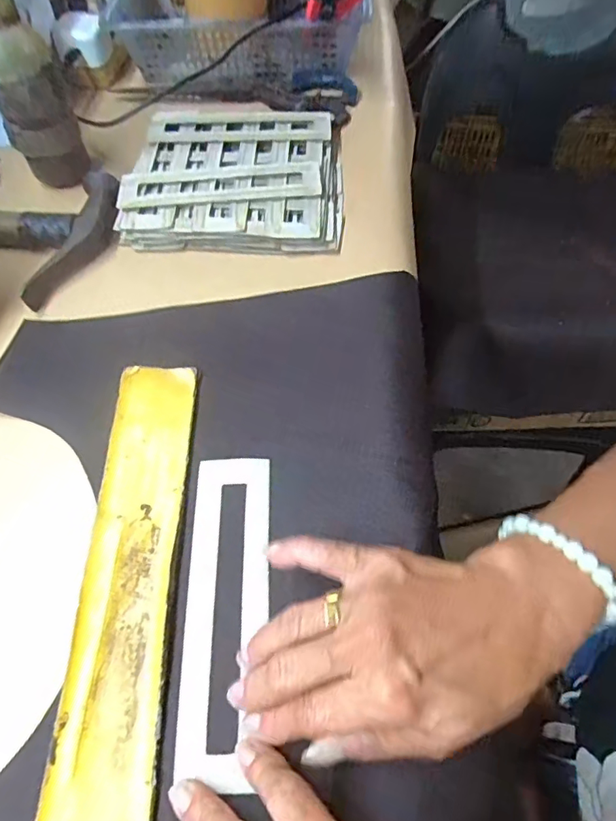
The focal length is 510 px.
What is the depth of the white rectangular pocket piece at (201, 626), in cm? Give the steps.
Edge pixels: (239, 459), (212, 789)
True span: about 17.0 cm
Apparent span = sqrt((239 - 212)^2 + (789 - 459)^2) = 331 px
Depth = focal length * true span / apparent span = 510 * 17.0 / 331 = 26.2 cm
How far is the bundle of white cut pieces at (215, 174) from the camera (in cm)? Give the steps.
Edge pixels: (120, 182), (343, 182)
True span: about 18.3 cm
Apparent span = 343 - 120 = 223 px
Depth = focal length * true span / apparent span = 510 * 18.3 / 223 = 41.9 cm
